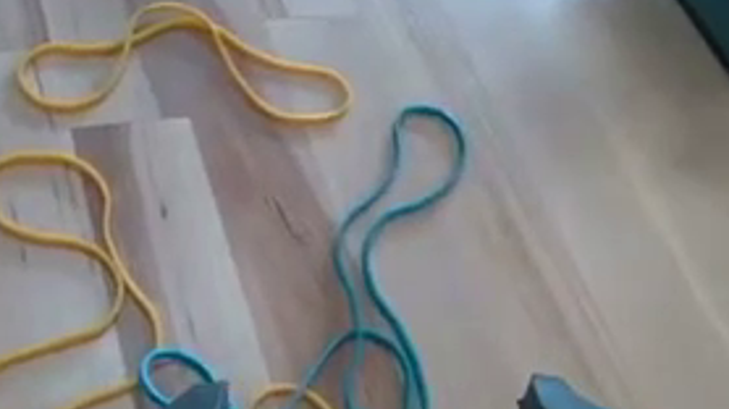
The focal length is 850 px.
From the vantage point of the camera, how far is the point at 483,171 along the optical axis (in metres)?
0.347

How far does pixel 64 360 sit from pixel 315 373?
0.080 metres

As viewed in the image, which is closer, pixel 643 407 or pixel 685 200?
pixel 643 407

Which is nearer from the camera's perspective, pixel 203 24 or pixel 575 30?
pixel 203 24

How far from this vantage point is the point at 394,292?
302mm

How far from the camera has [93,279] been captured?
270mm

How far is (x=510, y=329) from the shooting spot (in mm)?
307

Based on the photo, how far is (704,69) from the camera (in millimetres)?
427

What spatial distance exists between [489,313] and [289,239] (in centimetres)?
7.6

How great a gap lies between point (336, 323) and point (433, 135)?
100mm

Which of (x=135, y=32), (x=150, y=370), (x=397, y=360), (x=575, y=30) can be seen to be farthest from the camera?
(x=575, y=30)

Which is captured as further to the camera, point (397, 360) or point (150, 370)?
point (397, 360)

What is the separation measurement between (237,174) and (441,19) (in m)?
0.136

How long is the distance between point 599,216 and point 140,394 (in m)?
0.198

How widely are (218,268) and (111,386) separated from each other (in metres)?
0.056

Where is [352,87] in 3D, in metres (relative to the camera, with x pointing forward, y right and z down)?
(0.353, -0.006, -0.047)

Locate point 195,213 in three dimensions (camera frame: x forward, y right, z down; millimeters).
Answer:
(296, -60, 3)

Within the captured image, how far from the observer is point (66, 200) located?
0.932 ft

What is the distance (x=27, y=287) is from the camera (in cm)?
26.2

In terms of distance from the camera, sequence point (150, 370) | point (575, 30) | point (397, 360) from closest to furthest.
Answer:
point (150, 370) → point (397, 360) → point (575, 30)

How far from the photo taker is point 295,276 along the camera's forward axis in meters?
0.293

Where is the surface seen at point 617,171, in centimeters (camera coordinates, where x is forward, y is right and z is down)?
(37.0, 10.6, -1.3)

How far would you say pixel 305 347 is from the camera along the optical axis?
279 millimetres
